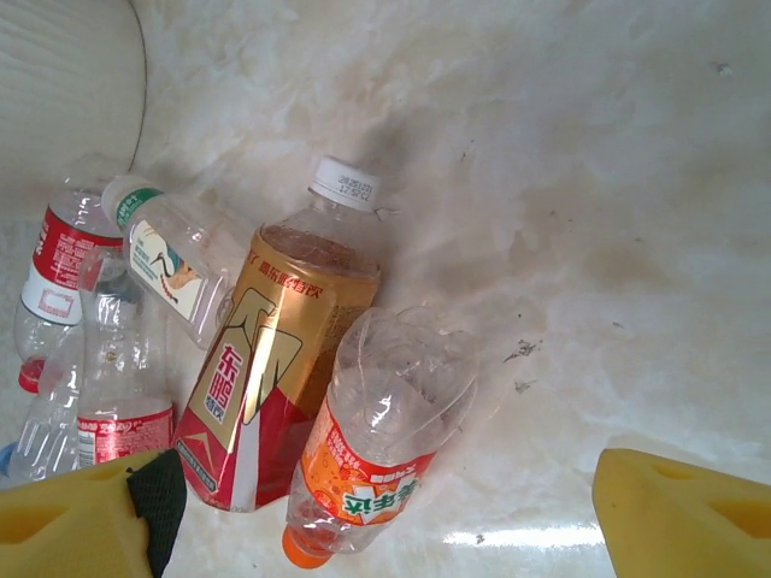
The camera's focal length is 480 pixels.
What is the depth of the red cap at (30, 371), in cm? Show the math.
True size ≈ 3.2 cm
Endpoints: (26, 391), (34, 358)
Size in pixels = sqrt((34 - 26)^2 + (391 - 358)^2) = 34 px
Distance = focal length * true size / size in pixels = 480 * 3.2 / 34 = 45.2 cm
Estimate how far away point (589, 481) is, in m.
0.19
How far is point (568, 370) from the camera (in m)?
0.20
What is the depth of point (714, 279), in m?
0.17
